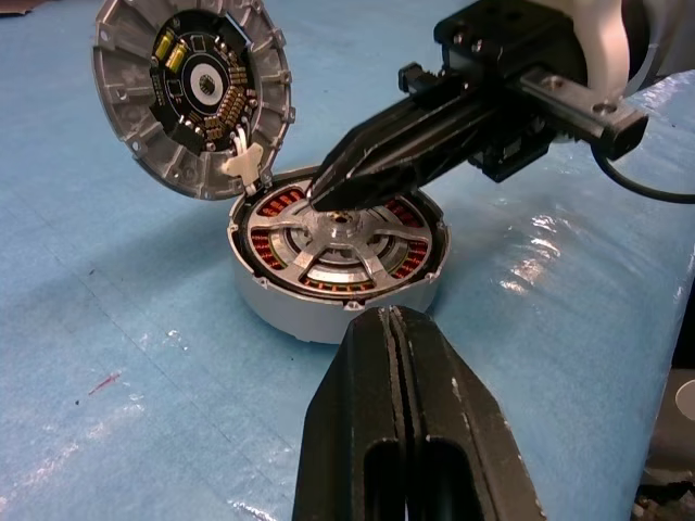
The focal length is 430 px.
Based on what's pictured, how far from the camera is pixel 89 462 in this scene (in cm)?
13.4

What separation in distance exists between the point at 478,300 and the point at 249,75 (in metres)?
0.14

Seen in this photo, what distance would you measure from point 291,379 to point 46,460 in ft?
0.27

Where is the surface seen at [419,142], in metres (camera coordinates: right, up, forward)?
(0.025, 0.042, 0.145)

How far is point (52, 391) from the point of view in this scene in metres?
0.15

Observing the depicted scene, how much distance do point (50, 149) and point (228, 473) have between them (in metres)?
0.23

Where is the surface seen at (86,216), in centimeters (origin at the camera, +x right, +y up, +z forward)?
(-13.1, 2.5, 21.3)

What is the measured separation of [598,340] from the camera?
0.19m

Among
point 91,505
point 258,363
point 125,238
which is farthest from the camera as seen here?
point 125,238

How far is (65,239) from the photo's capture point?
20.1 centimetres

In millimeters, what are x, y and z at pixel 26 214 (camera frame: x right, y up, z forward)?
(-161, 26, 212)

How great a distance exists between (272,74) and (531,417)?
0.17m

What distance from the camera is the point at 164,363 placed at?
6.32 inches

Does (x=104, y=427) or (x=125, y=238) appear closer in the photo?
(x=104, y=427)

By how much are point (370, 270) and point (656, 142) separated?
30.4 cm

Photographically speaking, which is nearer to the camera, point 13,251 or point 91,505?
point 91,505

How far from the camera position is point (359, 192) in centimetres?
15.0

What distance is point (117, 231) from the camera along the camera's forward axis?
0.21 meters

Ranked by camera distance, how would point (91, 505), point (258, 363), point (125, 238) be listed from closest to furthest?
point (91, 505)
point (258, 363)
point (125, 238)

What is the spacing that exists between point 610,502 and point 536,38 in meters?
0.16

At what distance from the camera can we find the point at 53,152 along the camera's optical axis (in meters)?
0.25

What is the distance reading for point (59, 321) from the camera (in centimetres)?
16.9
